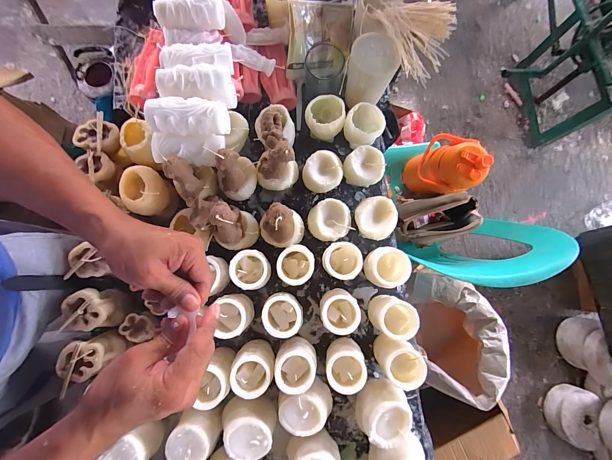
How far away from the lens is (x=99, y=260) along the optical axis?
464 millimetres

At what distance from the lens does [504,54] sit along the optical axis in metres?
1.450

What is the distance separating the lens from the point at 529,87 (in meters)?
1.431

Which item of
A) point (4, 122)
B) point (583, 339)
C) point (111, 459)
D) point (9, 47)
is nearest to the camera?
point (4, 122)

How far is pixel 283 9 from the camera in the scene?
0.538 meters

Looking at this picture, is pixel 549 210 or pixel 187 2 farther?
pixel 549 210

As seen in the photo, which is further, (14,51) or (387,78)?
(14,51)

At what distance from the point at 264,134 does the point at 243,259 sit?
0.694 ft

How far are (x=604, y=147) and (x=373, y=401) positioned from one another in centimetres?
177.9

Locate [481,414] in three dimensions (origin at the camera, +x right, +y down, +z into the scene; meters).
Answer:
(0.584, 0.614, 0.962)

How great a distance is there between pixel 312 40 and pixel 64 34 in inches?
44.84

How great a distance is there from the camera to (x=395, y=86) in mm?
1370

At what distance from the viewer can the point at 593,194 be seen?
134.7cm

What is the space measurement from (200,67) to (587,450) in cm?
174.7

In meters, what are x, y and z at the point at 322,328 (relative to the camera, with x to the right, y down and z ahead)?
(0.030, 0.184, 0.539)

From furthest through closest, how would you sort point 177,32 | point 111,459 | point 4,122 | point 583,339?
point 583,339 → point 177,32 → point 111,459 → point 4,122

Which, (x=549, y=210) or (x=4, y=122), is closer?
(x=4, y=122)

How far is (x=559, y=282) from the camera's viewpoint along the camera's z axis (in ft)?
4.170

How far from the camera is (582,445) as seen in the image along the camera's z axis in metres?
1.067

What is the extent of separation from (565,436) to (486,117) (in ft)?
4.450

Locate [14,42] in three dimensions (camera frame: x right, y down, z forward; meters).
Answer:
(-1.282, -0.822, 1.269)

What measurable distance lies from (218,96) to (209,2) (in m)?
0.171

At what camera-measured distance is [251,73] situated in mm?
559
